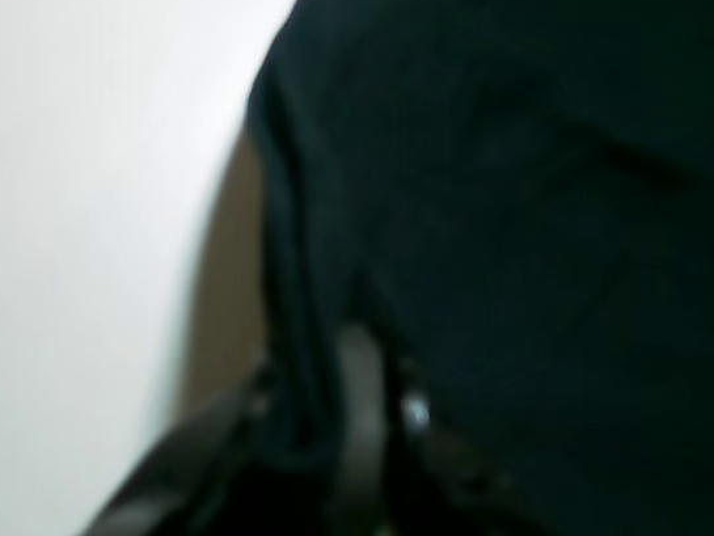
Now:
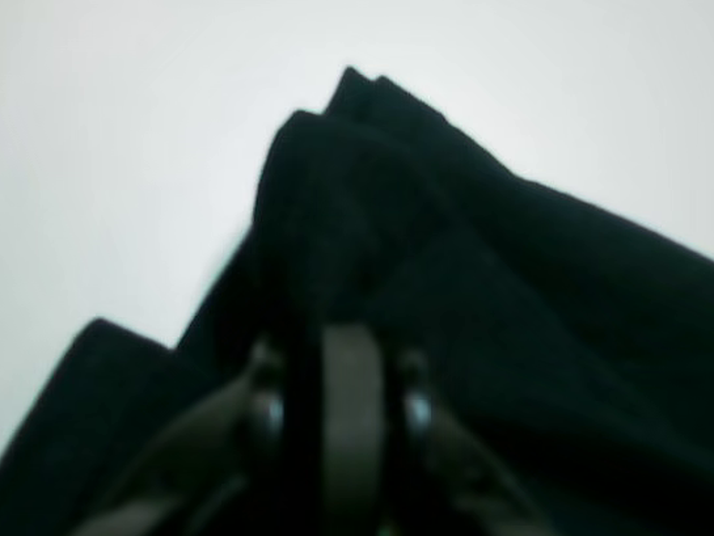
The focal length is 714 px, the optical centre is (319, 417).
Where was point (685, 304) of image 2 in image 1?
[699, 14]
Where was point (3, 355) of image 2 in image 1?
[96, 85]
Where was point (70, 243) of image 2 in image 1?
out of view
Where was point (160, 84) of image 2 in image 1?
out of view
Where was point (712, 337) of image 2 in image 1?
out of view
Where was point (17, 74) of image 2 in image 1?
out of view
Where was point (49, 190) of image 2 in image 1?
out of view
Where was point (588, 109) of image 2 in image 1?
out of view
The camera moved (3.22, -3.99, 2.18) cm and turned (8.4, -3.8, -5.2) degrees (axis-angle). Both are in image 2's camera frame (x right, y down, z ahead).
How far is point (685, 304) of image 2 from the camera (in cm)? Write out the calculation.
Same point in image 1: (699, 14)
Lens distortion: small
Without the rotation = (699, 14) rotated by (-8.4, 3.8, 5.2) degrees = (764, 166)
Disparity in y = 166 - 304 = -138 px
Pixels from centre = 166 - 417 = -251 px
Depth = (focal length * move down - pixels from centre * move ahead) / disparity = (714 * (-3.99) - (-251) * 2.18) / (-138) = (-2848.86 - (-547.18)) / (-138) = -2301.68 / (-138) = 16.7 cm
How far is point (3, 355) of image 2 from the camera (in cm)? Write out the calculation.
Same point in image 1: (96, 85)
Lens distortion: small
Without the rotation = (96, 85) rotated by (-8.4, 3.8, 5.2) degrees = (182, 194)
Disparity in x = 182 - 3 = 179 px
Pixels from centre = 182 - 319 = -137 px
Depth = (focal length * move right - pixels from centre * move ahead) / disparity = (714 * 3.22 - (-137) * 2.18) / 179 = (2299.08 - (-298.66)) / 179 = 2597.74 / 179 = 14.5 cm
